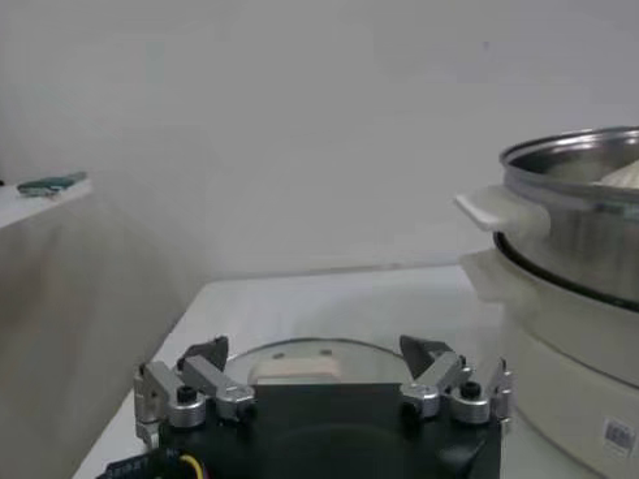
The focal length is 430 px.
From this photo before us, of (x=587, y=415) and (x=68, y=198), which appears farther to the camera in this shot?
(x=68, y=198)

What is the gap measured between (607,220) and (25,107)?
0.787 m

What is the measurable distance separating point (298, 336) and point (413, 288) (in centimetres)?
19.8

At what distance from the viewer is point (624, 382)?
28.4 centimetres

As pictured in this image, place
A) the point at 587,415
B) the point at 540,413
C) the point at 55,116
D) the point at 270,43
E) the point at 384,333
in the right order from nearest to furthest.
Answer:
the point at 587,415
the point at 540,413
the point at 384,333
the point at 270,43
the point at 55,116

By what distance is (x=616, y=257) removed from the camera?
26.2 cm

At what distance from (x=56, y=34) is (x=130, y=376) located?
613 mm

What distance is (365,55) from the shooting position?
615 millimetres

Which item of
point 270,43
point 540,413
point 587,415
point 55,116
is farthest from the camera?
point 55,116

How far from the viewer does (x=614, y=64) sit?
60.3cm

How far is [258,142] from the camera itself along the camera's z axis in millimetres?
662

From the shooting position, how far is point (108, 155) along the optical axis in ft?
2.228

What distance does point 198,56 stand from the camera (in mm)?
625

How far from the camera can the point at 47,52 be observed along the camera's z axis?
2.073ft

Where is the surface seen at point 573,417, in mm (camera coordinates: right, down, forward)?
(182, 128, 315)

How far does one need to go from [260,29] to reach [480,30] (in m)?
0.305

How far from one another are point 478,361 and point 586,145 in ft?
0.808

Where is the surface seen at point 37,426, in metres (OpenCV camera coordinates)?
(-0.608, 0.402, 0.872)

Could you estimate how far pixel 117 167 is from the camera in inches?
26.96

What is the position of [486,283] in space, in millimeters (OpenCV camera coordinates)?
(132, 35, 348)

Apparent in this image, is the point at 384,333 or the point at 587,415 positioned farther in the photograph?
the point at 384,333

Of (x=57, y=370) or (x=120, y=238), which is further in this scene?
(x=57, y=370)

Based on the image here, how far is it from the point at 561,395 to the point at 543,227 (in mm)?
127
